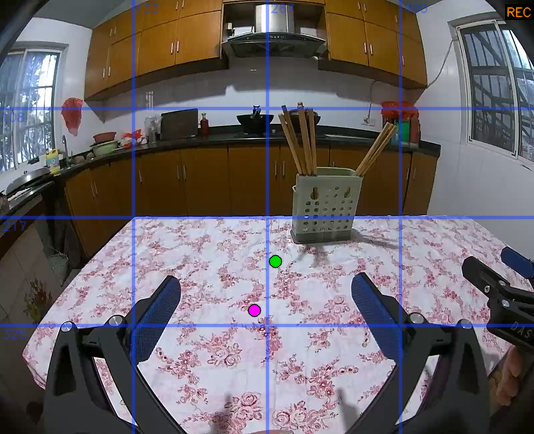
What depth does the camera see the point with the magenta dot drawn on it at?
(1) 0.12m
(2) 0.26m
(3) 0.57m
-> 2
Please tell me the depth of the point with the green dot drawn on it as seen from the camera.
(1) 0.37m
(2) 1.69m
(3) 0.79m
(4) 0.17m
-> 1
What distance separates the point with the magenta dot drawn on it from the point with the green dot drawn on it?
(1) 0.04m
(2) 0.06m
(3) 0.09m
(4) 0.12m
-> 4
